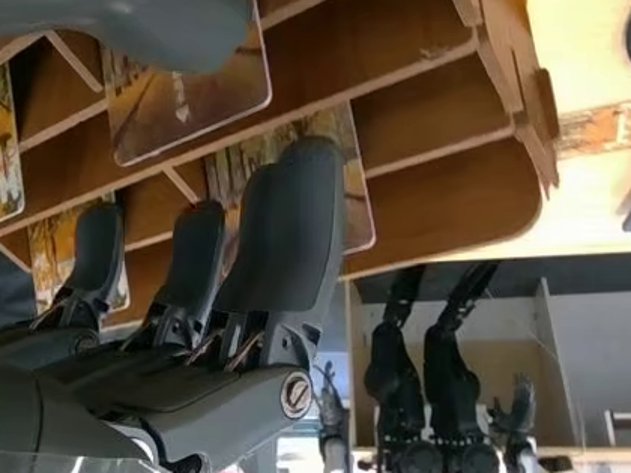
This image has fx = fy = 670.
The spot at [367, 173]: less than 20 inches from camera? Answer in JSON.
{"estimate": true}

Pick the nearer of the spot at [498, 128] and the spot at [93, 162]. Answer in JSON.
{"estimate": "spot at [498, 128]"}

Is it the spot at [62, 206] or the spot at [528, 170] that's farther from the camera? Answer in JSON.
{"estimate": "spot at [62, 206]"}

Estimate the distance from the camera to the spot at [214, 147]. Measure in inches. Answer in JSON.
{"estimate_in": 7.5}

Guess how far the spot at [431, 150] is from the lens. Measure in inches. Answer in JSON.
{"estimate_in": 6.9}

